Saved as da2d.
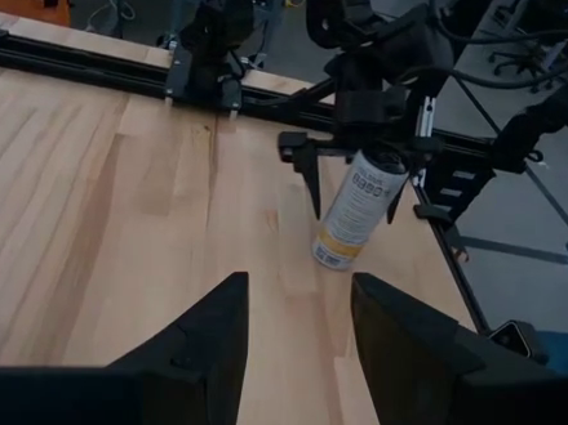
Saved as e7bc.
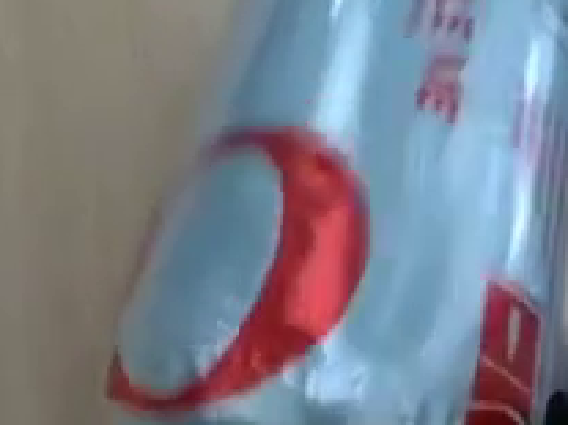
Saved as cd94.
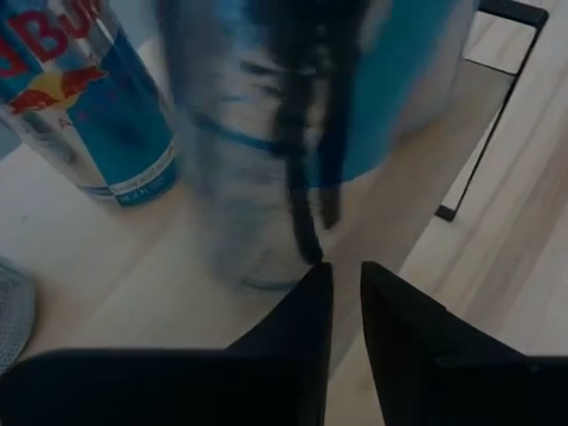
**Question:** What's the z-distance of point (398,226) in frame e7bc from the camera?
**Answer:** Approx. 115 mm

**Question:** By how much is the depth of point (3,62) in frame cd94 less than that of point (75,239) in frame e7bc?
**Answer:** 58 mm

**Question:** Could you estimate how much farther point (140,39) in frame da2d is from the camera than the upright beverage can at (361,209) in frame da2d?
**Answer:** Approx. 2183 mm

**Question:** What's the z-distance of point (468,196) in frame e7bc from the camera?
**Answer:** Approx. 120 mm

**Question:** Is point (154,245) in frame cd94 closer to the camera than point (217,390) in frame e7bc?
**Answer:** No

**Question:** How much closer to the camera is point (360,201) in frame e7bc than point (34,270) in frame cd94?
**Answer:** 55 mm

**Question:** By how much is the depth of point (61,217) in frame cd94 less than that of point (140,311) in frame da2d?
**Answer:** 220 mm

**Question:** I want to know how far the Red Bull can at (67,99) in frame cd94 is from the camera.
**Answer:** Approx. 128 mm

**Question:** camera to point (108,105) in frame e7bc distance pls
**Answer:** Approx. 189 mm

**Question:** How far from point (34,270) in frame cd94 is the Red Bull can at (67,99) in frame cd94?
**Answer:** Approx. 83 mm

